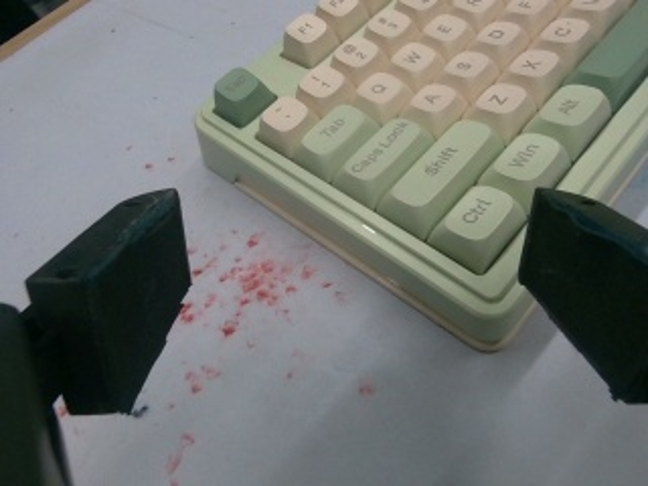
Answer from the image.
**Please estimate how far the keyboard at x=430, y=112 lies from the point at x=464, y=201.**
About 3.6 centimeters

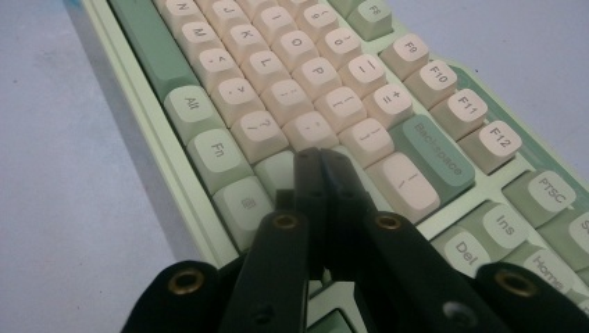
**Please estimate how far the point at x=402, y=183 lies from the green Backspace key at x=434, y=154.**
About 1.9 centimeters

